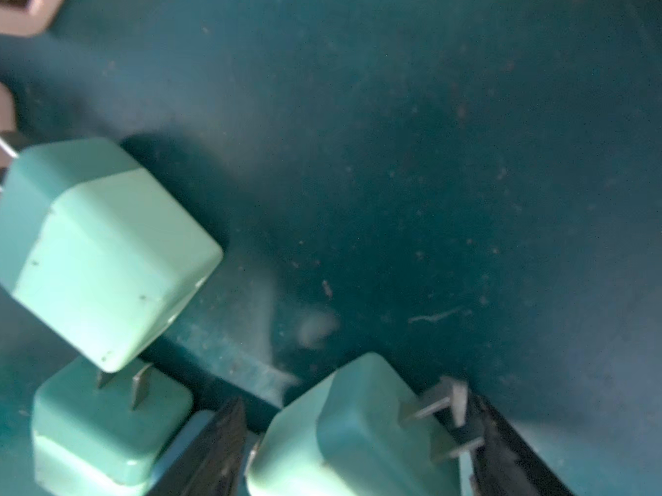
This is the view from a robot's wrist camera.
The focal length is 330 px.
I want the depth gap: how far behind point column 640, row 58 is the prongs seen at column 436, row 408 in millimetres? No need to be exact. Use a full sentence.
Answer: Subtracting the depth of point column 640, row 58 from that of the prongs seen at column 436, row 408 gives 23 mm.
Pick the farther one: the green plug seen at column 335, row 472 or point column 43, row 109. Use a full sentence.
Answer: Of the green plug seen at column 335, row 472 and point column 43, row 109, the more distant from the viewpoint is point column 43, row 109.
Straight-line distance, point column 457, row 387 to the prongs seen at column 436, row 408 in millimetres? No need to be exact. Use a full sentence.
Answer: The Euclidean distance from point column 457, row 387 to the prongs seen at column 436, row 408 measures 9 mm.
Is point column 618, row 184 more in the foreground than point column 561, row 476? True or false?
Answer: True.
